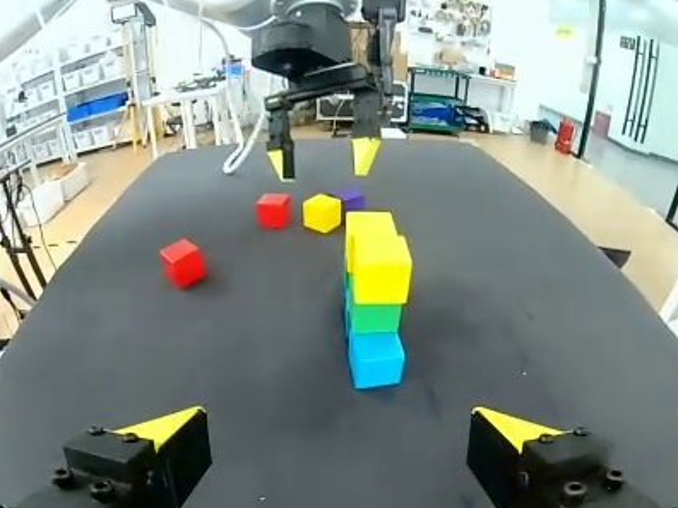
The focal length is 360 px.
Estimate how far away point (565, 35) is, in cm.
334.4
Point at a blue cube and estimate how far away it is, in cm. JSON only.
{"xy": [377, 354], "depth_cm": 21.9}
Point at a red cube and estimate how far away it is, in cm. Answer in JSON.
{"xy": [182, 260], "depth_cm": 30.0}
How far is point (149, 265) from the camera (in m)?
0.34
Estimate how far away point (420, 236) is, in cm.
39.2
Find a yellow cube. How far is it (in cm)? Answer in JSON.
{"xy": [384, 264], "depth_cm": 19.4}
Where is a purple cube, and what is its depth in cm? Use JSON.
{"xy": [350, 197], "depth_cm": 39.8}
